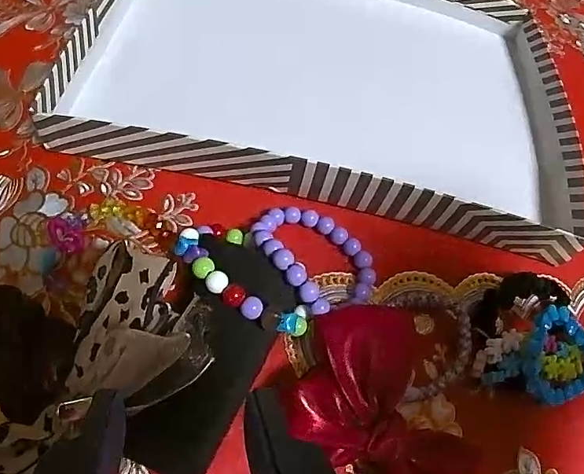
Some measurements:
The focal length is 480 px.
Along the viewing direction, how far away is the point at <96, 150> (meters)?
Approx. 0.255 m.
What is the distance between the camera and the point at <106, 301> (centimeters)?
Approx. 18.1 cm.
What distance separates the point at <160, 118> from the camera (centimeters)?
Approx. 28.1 cm.
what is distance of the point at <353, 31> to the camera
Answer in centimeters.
Approx. 34.6 cm.
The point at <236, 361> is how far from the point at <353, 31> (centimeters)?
Approx. 26.7 cm.
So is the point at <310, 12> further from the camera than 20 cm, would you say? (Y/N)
Y.
